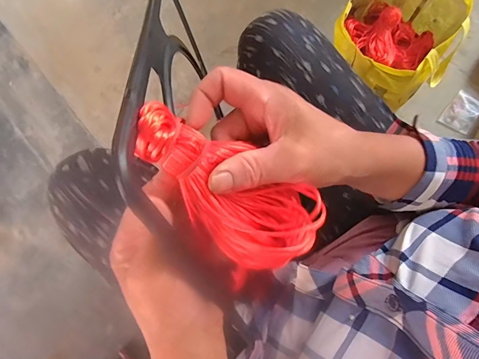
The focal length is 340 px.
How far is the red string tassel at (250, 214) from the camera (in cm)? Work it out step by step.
Opposite edges: (138, 125), (313, 246)
True size ~ 13.7 cm
Size in pixels = sqrt((313 - 138)**2 + (246 - 125)**2) = 213 px
Depth = focal length * true size / size in pixels = 340 * 13.7 / 213 = 21.9 cm
